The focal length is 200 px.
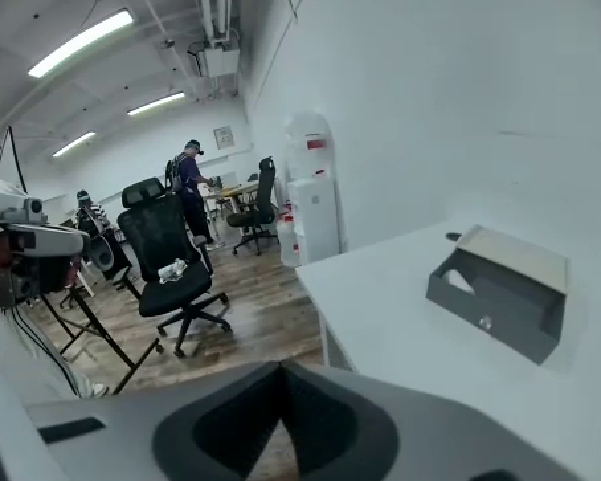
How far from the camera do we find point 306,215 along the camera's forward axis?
4.760 feet

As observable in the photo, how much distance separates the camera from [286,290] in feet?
5.349

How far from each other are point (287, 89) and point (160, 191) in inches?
57.97

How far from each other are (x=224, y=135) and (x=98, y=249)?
12.370 feet

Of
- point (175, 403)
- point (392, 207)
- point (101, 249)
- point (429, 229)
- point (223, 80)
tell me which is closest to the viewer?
point (175, 403)

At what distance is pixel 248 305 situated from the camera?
1525 millimetres

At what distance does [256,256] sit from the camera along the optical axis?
2.332 meters

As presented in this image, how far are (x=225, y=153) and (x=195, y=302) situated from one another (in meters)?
4.085

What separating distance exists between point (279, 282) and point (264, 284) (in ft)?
0.494

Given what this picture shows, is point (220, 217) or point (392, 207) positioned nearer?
point (392, 207)

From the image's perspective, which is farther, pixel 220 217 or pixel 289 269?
pixel 220 217

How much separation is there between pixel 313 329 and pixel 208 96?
5272 mm

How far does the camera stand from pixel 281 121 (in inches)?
84.20

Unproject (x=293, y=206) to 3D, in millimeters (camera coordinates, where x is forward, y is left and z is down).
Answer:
(1597, 56, -276)

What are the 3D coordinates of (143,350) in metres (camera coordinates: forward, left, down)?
(1.127, 1.193, 0.827)

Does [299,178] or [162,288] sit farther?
[299,178]

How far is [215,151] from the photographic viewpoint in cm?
442.4

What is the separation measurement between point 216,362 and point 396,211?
1.326 metres

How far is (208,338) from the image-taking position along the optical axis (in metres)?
1.235

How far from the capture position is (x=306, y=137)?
131.5 centimetres

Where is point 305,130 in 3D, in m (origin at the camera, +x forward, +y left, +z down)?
(1.305, -0.042, -0.753)

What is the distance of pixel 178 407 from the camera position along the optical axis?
1.86 inches

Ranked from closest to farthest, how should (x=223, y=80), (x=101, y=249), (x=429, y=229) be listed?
(x=429, y=229) < (x=101, y=249) < (x=223, y=80)
